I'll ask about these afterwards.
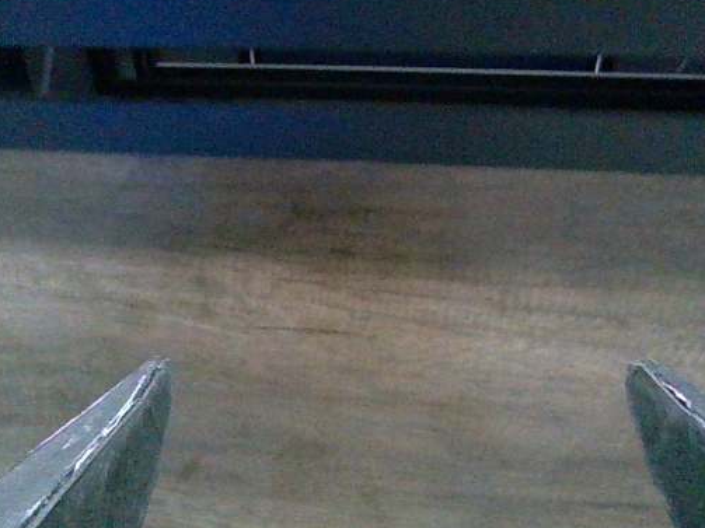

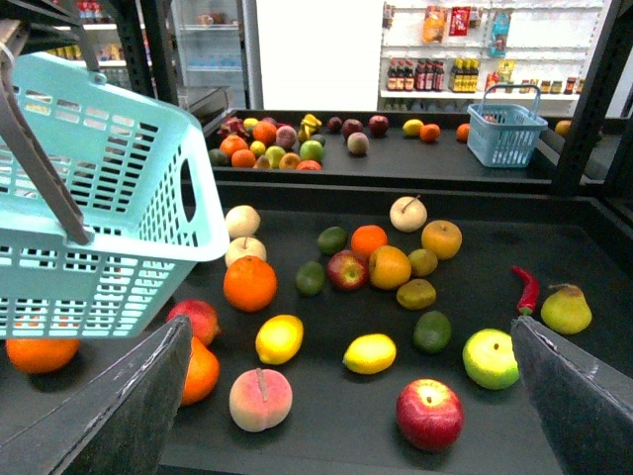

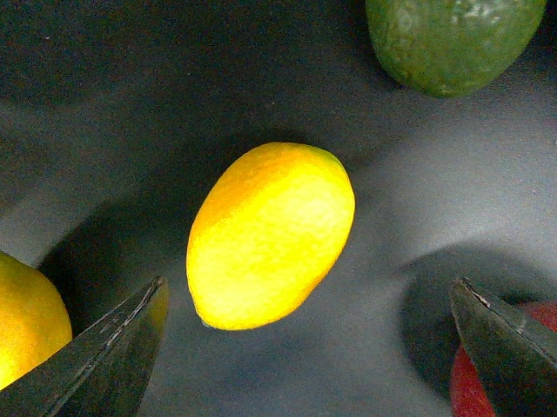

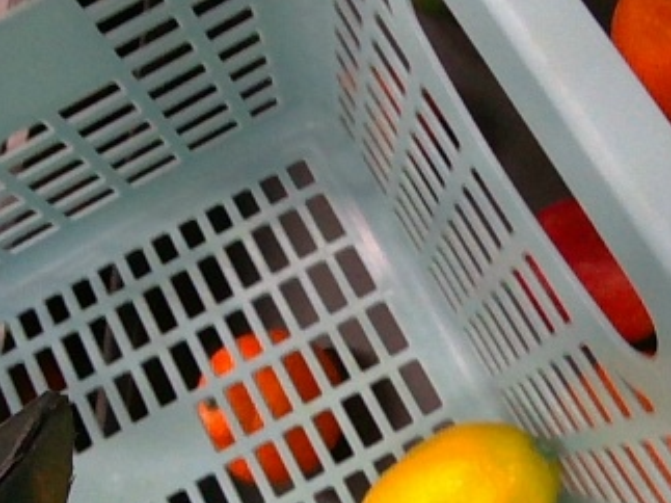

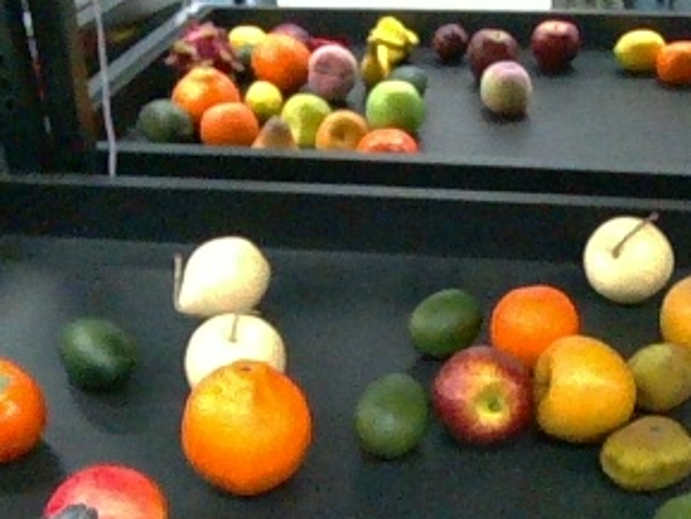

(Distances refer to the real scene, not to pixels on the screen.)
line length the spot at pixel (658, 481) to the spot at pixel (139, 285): 600 millimetres
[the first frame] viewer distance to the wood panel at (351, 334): 335 millimetres
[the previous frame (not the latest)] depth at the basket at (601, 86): 158 millimetres
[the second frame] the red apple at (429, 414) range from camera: 488 millimetres
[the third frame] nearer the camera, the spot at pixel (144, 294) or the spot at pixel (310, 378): the spot at pixel (144, 294)
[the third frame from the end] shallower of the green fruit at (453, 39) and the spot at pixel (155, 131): the green fruit at (453, 39)
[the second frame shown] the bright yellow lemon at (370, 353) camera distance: 607 millimetres
